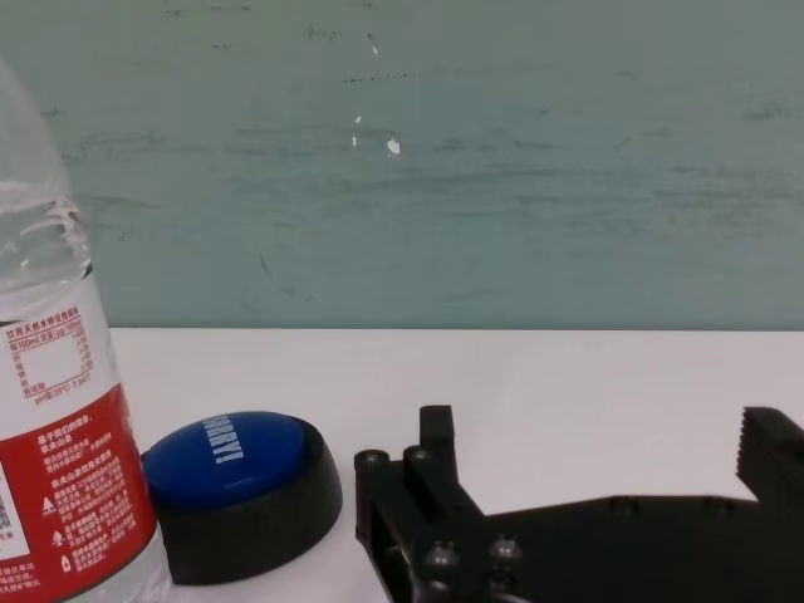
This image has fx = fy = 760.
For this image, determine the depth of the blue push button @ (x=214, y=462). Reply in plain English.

29.0 centimetres from the camera.

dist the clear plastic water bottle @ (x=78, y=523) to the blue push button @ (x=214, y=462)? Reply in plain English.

Close to 7.3 centimetres.

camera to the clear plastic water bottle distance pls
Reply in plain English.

Somewhere near 21.9 centimetres.

